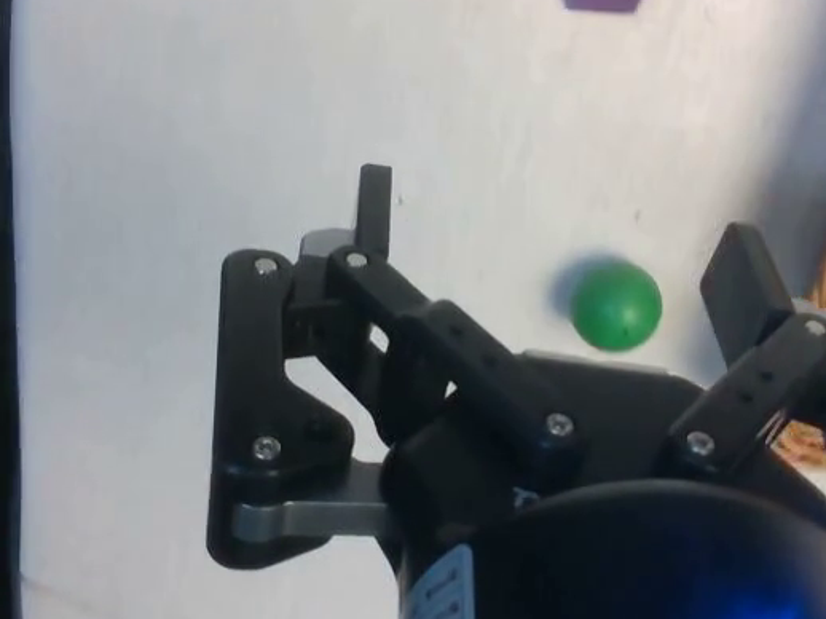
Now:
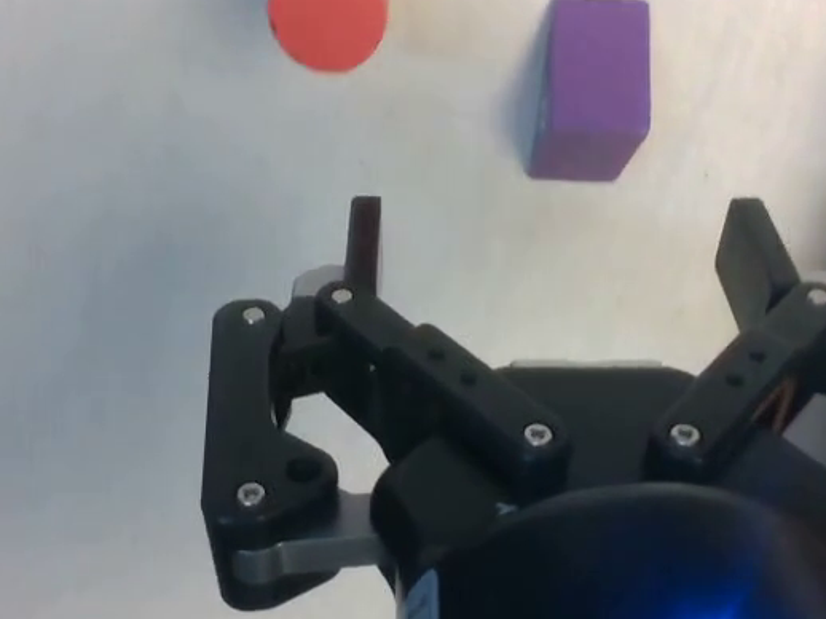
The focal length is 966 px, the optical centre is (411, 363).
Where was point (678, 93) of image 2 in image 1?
out of view
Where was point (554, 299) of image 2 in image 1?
[581, 122]
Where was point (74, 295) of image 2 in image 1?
[197, 106]
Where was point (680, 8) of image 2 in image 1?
out of view
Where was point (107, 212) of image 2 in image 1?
[231, 33]
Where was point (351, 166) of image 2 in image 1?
out of view
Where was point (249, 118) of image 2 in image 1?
out of view
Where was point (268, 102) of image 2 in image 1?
out of view
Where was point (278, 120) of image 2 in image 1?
out of view
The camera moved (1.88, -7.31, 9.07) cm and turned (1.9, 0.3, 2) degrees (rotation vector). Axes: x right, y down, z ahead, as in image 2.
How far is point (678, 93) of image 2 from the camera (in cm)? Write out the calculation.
Same point in image 1: out of view, so can't triangulate
Depth ≈ 30.6 cm
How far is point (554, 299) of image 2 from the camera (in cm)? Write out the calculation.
Same point in image 1: (581, 122)
Lens distortion: small
Corrected for the turn = (581, 122) rotated by (-1.9, -0.3, -2) degrees = (567, 150)
Parallax in y = 150 - 299 = -149 px
Pixels from centre = 150 - 363 = -213 px
Depth = (focal length · move down - pixels from centre · move ahead) / parallax = (966 · (-7.31) - (-213) · 9.07) / (-149) = (-7061.46 - (-1931.91)) / (-149) = -5129.55 / (-149) = 34.4 cm
